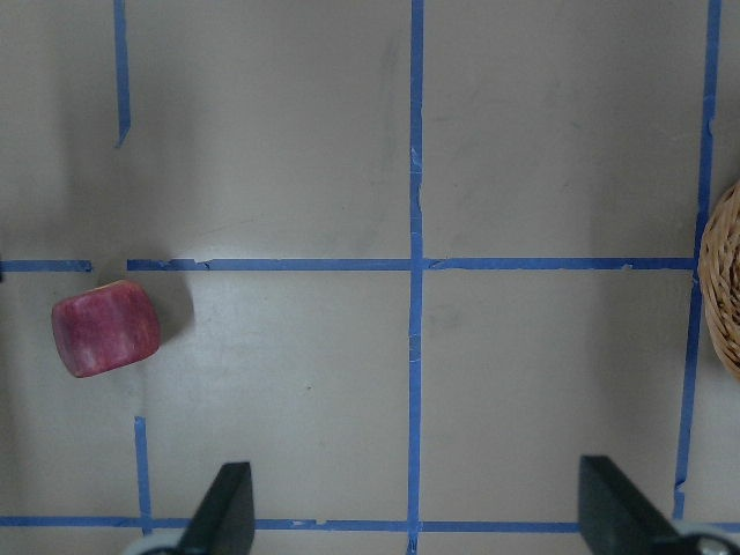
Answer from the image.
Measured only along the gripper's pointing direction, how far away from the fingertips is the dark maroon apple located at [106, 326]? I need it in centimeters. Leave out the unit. 24
